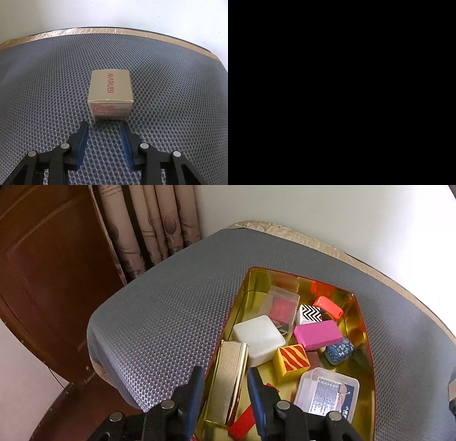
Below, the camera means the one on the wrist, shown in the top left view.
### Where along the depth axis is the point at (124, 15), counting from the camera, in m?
0.306 m

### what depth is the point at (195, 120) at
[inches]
6.2 in

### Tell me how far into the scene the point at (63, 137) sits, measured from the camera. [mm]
132 mm

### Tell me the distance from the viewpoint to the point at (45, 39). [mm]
290 mm

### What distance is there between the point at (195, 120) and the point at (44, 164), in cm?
22.1 cm

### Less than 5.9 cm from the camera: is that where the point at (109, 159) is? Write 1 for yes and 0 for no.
0

